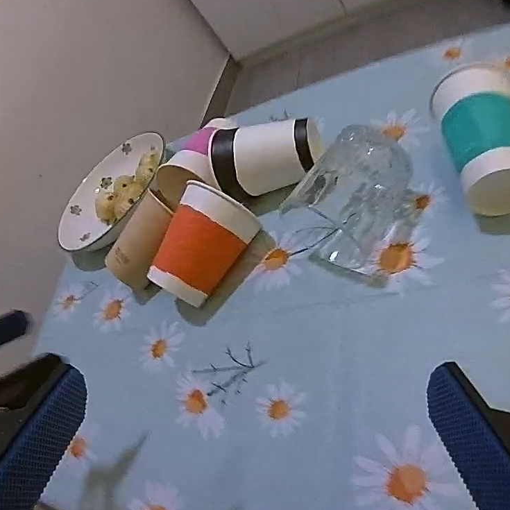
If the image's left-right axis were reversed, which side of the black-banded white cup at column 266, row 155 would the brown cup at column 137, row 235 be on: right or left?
Right
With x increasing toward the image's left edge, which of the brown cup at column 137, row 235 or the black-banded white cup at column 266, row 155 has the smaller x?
The black-banded white cup
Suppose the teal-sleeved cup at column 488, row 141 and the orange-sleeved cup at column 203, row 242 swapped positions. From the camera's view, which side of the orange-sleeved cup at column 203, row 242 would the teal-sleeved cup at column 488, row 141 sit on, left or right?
Left
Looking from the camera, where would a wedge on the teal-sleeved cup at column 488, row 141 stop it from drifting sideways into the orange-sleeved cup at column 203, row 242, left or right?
Left
